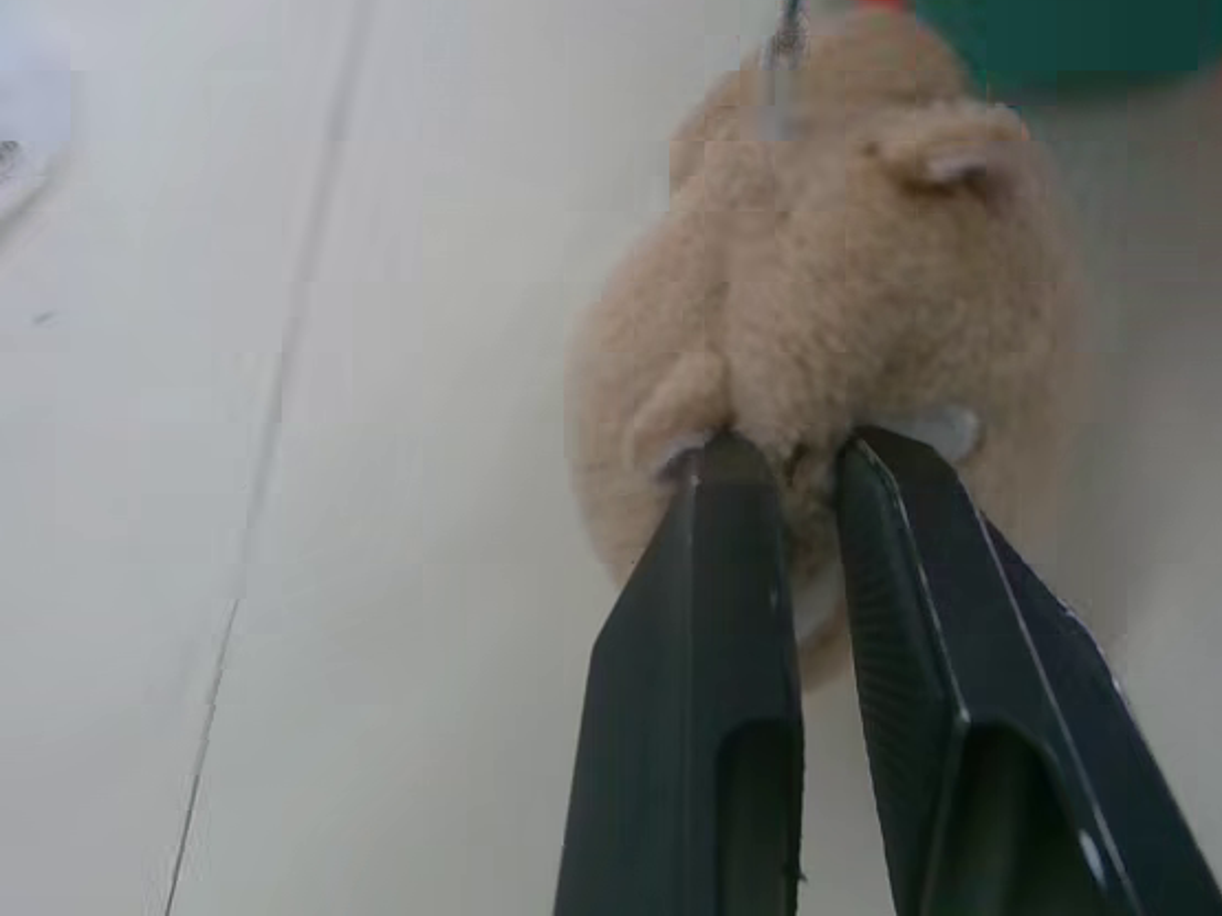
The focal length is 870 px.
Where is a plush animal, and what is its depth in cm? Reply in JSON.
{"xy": [868, 267], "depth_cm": 9.2}
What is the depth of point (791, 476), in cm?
9.1
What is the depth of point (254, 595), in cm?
21.6
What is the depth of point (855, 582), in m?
0.083
